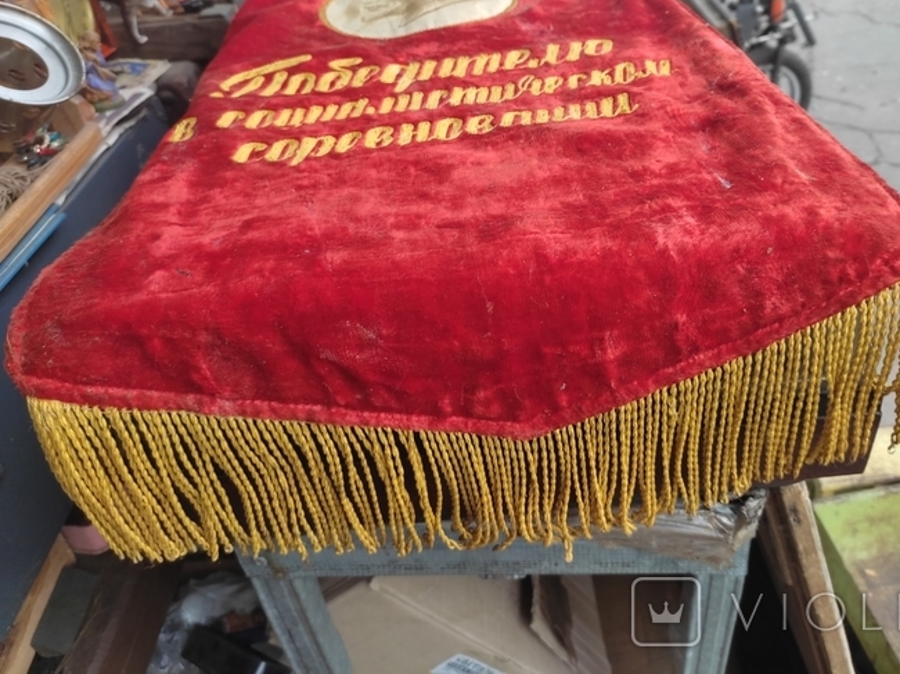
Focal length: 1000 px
Check whether the distance from the camera to the gold fringe at [507, 475] exceeds 100 centimetres. (Y/N)
Answer:
N
Check whether the distance from the camera to point [274, 532] exceeds 40 centimetres. (Y/N)
Answer:
Y
Check whether the distance from the camera to the metal frame at [508, 562] exceeds 120 centimetres. (Y/N)
Answer:
N
Check whether the distance from the camera to point [266, 465] exceeds 30 centimetres. (Y/N)
Answer:
Y
Check whether the distance from the camera to point [63, 330] exceeds 100 centimetres. (Y/N)
Answer:
N
Check whether the distance from the camera to point [396, 116] exceeds 160 centimetres. (Y/N)
Answer:
N
